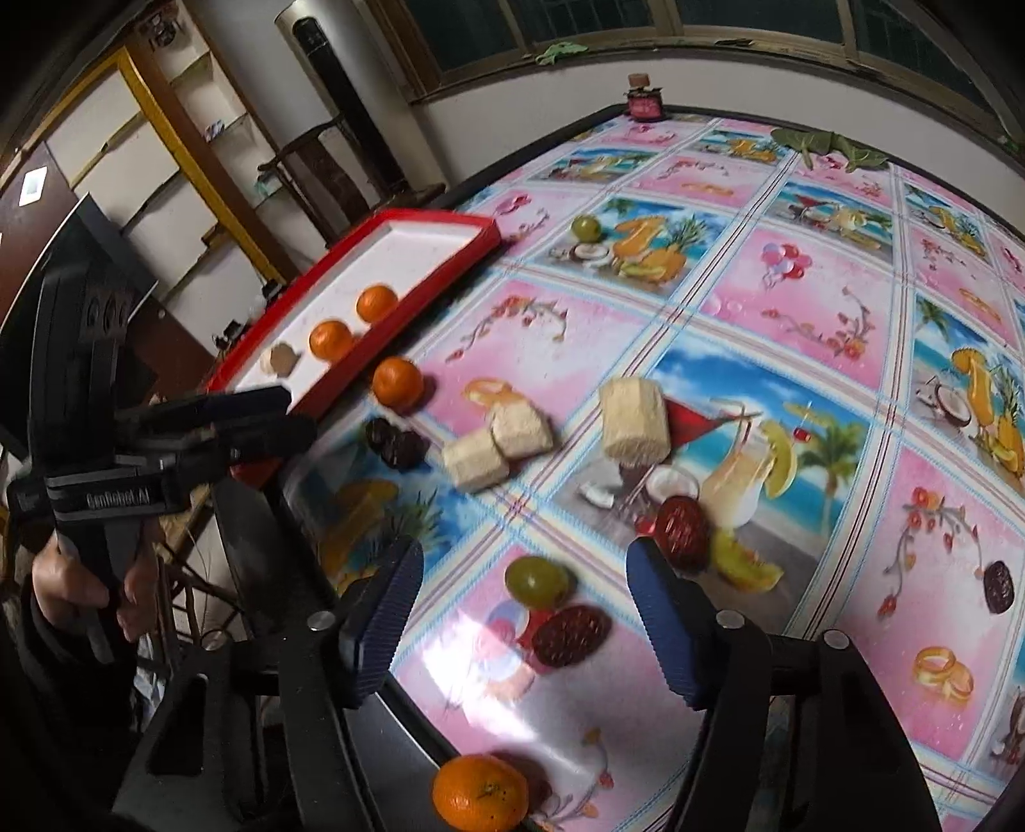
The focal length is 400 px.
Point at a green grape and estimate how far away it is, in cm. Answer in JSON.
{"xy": [533, 579], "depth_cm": 15.1}
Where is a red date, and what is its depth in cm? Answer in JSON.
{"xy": [569, 633], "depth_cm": 13.8}
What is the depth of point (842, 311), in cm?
18.5
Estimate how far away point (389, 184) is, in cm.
154.7
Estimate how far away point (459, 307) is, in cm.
29.8
